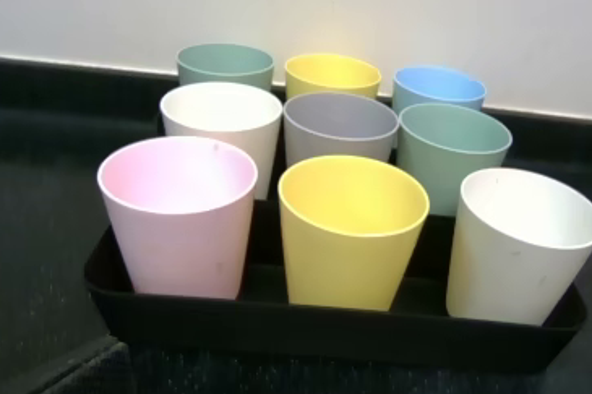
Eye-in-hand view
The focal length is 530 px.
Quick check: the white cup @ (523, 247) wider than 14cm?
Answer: no
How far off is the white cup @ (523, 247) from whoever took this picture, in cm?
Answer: 25.8
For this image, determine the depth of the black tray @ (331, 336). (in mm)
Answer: 277
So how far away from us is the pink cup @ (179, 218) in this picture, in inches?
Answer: 9.2
